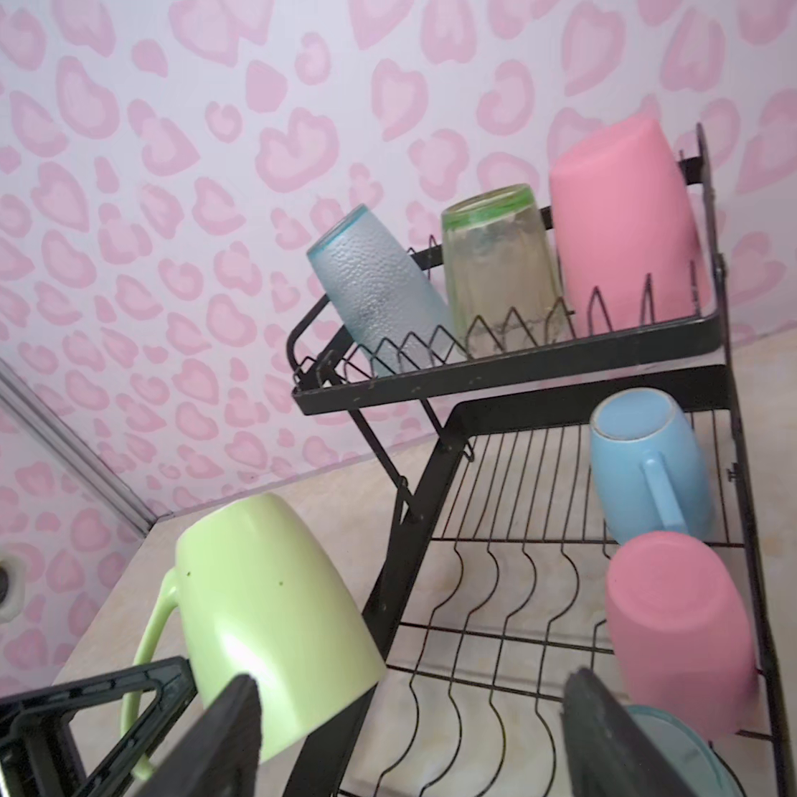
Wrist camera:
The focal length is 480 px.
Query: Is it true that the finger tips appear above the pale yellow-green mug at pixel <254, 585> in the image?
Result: No.
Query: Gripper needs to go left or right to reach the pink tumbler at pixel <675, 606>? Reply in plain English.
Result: With respect to the fingers, the pink tumbler at pixel <675, 606> is located on the right.
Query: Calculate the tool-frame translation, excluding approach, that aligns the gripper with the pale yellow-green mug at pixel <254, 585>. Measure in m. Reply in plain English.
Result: The in-plane displacement from the gripper axis to the pale yellow-green mug at pixel <254, 585> amounts to 0.069 metres left and 0.070 metres down.
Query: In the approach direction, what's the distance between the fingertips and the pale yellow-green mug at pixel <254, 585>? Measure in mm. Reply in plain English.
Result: The pale yellow-green mug at pixel <254, 585> lies ahead of the gripper tips, along the gripper axis, by 101 millimetres.
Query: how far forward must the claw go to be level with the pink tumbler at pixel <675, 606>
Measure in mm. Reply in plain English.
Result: Moving straight along its axis, the tool tip reaches the level of the pink tumbler at pixel <675, 606> after 121 millimetres.
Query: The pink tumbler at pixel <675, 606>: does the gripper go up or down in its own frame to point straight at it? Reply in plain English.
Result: In the tool frame, the vertical direction toward the pink tumbler at pixel <675, 606> is down.
